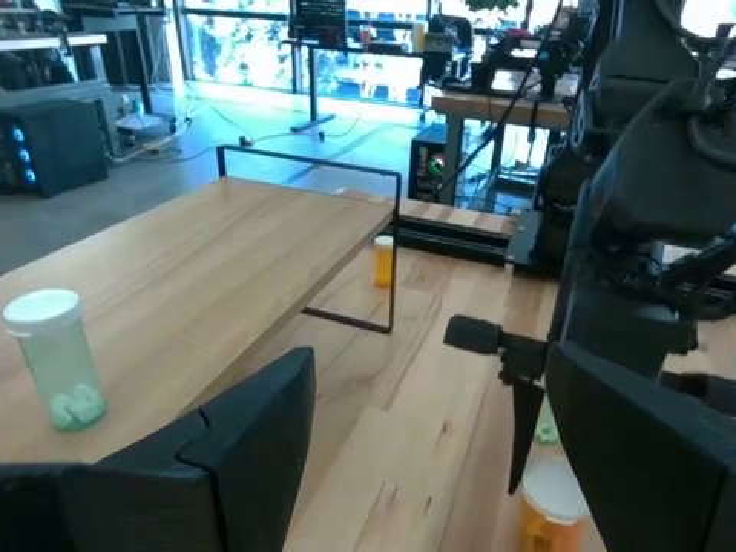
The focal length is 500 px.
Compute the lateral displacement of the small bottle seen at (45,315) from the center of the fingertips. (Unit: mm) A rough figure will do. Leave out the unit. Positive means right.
-152

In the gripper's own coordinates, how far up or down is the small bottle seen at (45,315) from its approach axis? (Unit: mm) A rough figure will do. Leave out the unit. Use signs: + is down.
28

